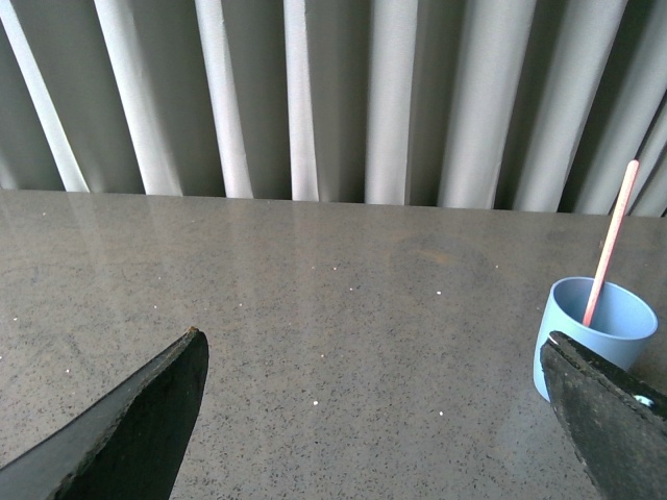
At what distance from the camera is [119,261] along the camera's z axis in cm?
57.1

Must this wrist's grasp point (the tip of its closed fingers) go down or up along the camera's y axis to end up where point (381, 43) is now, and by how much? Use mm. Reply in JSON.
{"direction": "up", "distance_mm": 323}

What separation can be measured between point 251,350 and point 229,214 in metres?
0.33

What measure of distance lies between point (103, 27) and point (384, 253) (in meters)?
0.52

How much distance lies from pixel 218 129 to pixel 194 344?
0.65 metres

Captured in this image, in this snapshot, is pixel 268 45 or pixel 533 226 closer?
pixel 268 45

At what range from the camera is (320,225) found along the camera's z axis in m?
0.67

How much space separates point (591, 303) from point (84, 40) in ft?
2.50

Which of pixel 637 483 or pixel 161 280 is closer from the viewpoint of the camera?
pixel 637 483

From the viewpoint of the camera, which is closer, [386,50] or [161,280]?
[161,280]

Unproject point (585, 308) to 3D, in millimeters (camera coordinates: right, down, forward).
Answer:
(227, 48, 371)

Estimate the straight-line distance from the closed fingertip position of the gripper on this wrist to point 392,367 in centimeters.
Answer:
32.8

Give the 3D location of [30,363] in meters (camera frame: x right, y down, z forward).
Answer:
(-0.302, 0.107, 0.411)

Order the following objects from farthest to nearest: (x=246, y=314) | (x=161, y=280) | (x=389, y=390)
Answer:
(x=161, y=280), (x=246, y=314), (x=389, y=390)

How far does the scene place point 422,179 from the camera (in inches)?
28.37

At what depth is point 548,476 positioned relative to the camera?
32.0 centimetres

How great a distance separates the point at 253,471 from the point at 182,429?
0.879ft

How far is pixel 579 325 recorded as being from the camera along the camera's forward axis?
1.024ft

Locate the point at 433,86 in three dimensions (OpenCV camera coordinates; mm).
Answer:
(152, -257, 630)

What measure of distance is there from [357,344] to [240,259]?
226mm

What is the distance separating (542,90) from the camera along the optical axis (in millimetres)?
629

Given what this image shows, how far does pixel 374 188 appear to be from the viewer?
0.73 m

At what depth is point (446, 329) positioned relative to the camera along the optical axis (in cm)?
46.1

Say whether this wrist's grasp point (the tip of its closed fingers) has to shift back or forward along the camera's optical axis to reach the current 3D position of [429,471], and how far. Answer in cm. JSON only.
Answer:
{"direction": "forward", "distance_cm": 22.0}

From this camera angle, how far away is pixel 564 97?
0.61 metres

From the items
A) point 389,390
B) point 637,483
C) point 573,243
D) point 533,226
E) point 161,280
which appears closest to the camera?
point 637,483

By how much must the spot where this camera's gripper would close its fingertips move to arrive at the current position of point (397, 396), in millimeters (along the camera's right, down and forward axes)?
(51, 108, 281)
